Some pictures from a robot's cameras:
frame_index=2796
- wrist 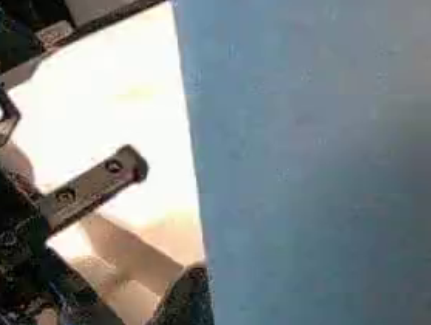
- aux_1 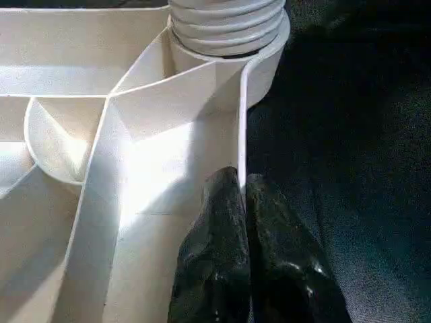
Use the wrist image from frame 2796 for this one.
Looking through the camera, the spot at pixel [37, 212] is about twenty-four centimetres away.
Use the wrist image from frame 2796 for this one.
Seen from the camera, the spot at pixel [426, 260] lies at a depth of five centimetres.
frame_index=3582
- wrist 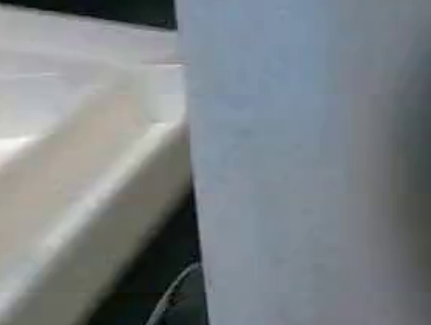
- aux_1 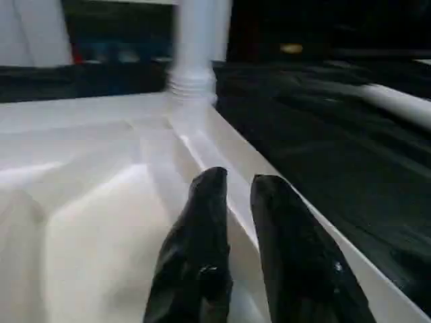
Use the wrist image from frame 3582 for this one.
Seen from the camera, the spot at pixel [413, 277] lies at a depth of five centimetres.
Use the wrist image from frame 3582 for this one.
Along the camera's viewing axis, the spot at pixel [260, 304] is six centimetres out.
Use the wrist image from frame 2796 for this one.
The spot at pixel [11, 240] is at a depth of twenty-three centimetres.
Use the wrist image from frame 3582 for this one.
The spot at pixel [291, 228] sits five centimetres from the camera.
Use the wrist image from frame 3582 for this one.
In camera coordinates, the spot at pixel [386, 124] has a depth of five centimetres.
